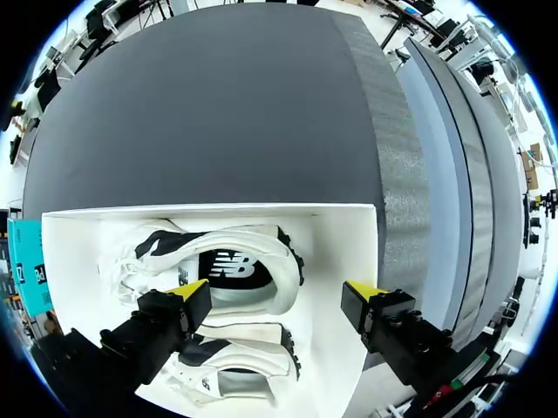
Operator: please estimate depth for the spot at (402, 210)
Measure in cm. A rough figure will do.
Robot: approx. 25 cm
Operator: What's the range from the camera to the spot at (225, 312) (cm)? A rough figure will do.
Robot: approx. 16 cm
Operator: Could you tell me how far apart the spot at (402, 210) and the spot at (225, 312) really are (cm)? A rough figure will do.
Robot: approx. 29 cm
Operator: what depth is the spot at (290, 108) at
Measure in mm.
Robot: approx. 250 mm
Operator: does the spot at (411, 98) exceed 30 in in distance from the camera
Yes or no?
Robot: no
